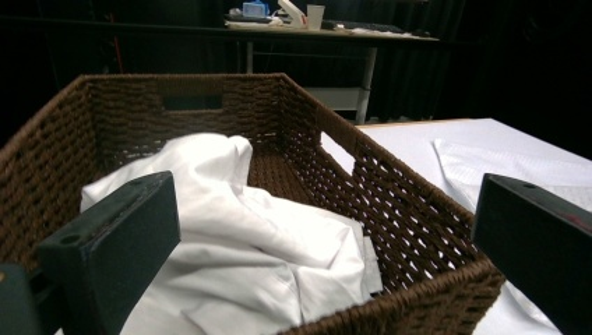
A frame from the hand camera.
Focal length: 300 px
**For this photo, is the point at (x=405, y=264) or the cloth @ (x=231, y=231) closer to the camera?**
the cloth @ (x=231, y=231)

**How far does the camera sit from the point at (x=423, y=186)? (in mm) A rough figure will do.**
206 millimeters

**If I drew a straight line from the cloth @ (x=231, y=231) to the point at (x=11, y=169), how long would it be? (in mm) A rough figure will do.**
149 millimeters

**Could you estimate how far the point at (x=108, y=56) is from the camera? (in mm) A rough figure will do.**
1645 millimeters

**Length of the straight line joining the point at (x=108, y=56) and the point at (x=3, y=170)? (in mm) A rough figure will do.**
1791 millimeters

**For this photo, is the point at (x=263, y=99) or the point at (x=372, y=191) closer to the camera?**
the point at (x=372, y=191)

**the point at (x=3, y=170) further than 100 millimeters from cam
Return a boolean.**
true

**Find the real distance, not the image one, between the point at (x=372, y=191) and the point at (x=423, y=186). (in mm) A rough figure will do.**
59 millimeters

